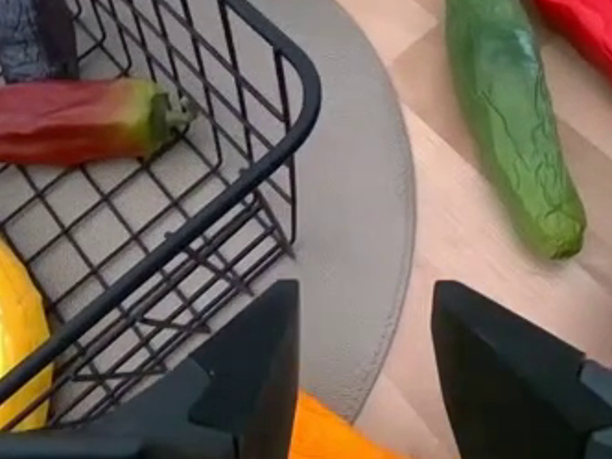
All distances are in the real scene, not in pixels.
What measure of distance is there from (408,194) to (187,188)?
0.108 metres

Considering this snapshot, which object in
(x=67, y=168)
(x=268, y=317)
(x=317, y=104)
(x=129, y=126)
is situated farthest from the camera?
(x=67, y=168)

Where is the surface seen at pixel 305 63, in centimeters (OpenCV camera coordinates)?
(0.0, -4.6, 16.5)

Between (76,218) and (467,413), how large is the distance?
256 mm

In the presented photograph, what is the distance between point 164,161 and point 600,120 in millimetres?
213

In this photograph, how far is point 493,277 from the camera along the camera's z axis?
0.850ft

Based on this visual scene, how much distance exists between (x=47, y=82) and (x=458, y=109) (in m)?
0.201

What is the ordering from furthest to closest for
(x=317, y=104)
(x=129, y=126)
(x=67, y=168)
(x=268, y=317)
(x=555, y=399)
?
1. (x=67, y=168)
2. (x=129, y=126)
3. (x=317, y=104)
4. (x=268, y=317)
5. (x=555, y=399)

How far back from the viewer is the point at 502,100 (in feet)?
0.824

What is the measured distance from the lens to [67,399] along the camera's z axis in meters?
0.271

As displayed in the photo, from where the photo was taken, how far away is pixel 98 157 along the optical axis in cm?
29.7

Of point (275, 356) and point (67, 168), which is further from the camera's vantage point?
point (67, 168)

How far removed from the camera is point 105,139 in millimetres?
283

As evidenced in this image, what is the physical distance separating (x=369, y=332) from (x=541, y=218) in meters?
0.086

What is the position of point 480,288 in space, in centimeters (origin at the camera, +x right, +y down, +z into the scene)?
(7.6, 2.5, 25.8)

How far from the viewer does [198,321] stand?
273 millimetres

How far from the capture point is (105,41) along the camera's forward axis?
340 mm

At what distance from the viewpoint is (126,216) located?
11.79 inches

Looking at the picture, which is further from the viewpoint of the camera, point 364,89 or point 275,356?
point 364,89

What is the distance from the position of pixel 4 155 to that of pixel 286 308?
10.05 inches

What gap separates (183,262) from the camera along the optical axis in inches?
11.02

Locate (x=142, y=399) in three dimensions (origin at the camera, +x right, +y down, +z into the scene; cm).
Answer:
(-1.7, 1.8, 6.4)

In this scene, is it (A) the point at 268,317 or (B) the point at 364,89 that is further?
(B) the point at 364,89
